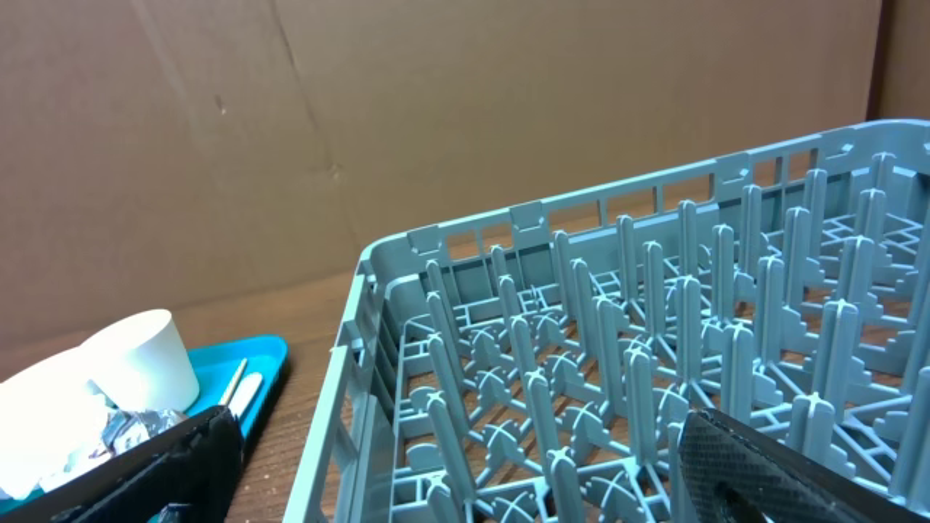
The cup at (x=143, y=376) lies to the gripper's left.
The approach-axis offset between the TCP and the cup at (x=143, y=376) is 25 centimeters.
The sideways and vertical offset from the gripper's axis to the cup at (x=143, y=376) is 28 centimeters left and 19 centimeters down.
